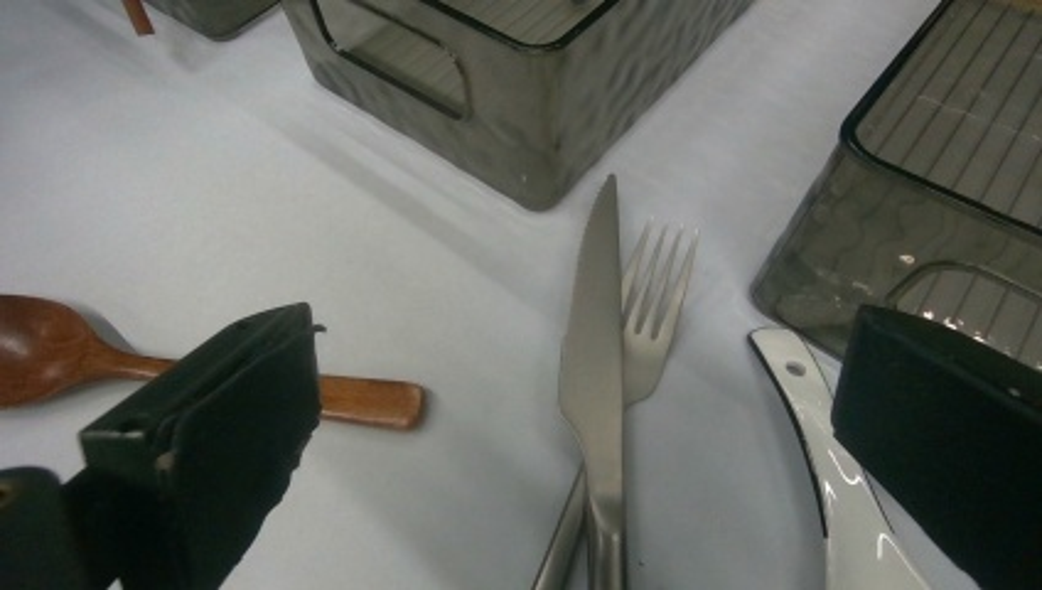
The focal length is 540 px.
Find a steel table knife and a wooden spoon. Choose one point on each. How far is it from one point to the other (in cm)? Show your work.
Steel table knife: pixel (591, 350), depth ~ 17.5 cm
Wooden spoon: pixel (55, 357), depth ~ 18.3 cm
Difference in the image plane ~ 18.3 cm
Depth difference = 18.3 - 17.5 = 0.8 cm
Total distance = sqrt(difference in the image plane**2 + depth difference**2) = sqrt(18.3**2 + 0.8**2) = 18.3 cm
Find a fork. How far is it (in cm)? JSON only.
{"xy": [652, 288], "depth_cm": 19.8}
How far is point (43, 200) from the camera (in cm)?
23.6
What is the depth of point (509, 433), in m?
0.174
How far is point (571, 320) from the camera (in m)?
0.180
